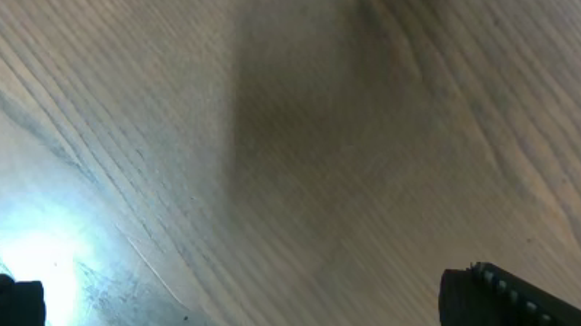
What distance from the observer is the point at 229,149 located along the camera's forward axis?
26.7cm

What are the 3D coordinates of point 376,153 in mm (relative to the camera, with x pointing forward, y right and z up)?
(287, 50, 6)

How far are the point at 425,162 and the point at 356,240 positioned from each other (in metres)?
0.063

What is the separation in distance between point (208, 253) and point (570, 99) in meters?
0.245

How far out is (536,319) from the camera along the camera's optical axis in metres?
0.078

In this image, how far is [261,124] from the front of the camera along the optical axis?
271 mm

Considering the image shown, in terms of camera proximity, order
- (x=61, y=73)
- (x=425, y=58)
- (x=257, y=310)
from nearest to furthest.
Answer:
(x=61, y=73)
(x=257, y=310)
(x=425, y=58)

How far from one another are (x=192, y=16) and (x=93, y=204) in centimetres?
11.9

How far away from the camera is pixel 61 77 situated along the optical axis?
245 millimetres

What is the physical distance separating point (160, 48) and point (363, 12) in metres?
0.122

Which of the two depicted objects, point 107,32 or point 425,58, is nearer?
point 107,32

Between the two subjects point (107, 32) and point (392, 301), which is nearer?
point (107, 32)

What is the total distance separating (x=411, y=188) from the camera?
292 millimetres

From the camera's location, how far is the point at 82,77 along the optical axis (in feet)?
0.813

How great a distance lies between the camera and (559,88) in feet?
1.030

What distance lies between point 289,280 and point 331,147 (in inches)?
3.14

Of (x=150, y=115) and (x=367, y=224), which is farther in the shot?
(x=367, y=224)

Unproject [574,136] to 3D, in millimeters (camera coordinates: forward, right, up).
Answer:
(317, 178, 18)

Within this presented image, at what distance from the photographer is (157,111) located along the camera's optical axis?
0.257 metres

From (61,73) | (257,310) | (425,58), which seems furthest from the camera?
(425,58)

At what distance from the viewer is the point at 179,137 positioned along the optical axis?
10.26 inches

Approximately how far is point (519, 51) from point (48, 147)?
0.944 feet

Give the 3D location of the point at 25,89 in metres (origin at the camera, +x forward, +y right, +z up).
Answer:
(0.241, -0.144, 0.040)
